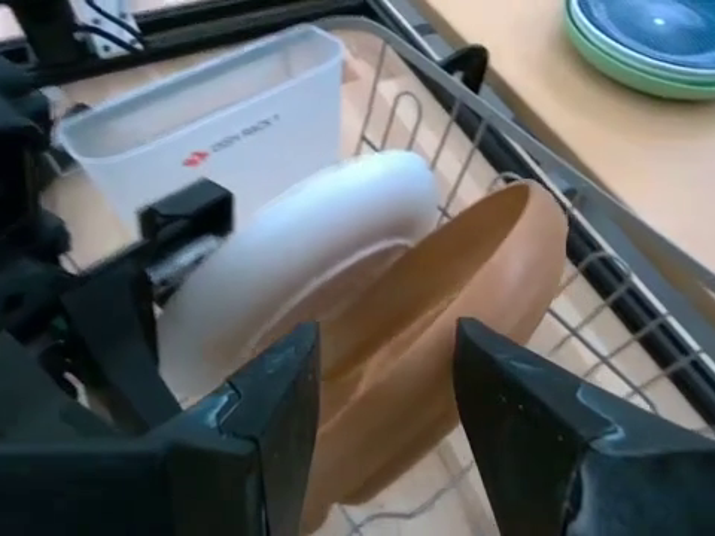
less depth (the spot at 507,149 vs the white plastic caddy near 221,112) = the white plastic caddy near 221,112
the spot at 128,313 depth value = 15.2 cm
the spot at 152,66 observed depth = 54.3 cm
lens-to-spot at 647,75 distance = 55.6 cm
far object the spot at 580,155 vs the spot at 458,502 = the spot at 580,155
